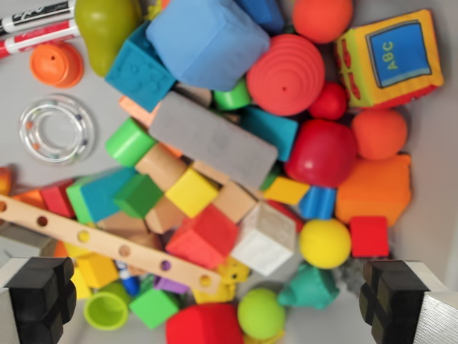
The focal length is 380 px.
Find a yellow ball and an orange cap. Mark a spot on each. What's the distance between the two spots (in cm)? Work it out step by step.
Yellow ball: at (325, 244), depth ≈ 43.0 cm
Orange cap: at (56, 64), depth ≈ 39.2 cm
Gap across the image ≈ 34.1 cm
Depth gap = 43.0 - 39.2 = 3.8 cm
Distance = sqrt(gap across the image^2 + depth gap^2) = sqrt(34.1^2 + 3.8^2) = 34.3 cm
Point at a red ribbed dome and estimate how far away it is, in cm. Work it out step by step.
Pixel: (285, 74)
Edge pixels: (265, 109), (312, 43)
Size in the image = sqrt((312 - 265)^2 + (109 - 43)^2) = 81 px
Real size ≈ 7.6 cm
Distance from the camera = focal length * real size / size in the image = 380 * 7.6 / 81 = 35.7 cm
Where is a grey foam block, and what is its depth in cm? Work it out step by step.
Pixel: (212, 139)
Edge pixels: (154, 109), (269, 171)
Size in the image = sqrt((269 - 154)^2 + (171 - 109)^2) = 131 px
Real size ≈ 12.7 cm
Distance from the camera = focal length * real size / size in the image = 380 * 12.7 / 131 = 36.8 cm
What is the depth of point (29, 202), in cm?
44.4
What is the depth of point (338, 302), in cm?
50.2
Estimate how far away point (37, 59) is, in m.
0.39
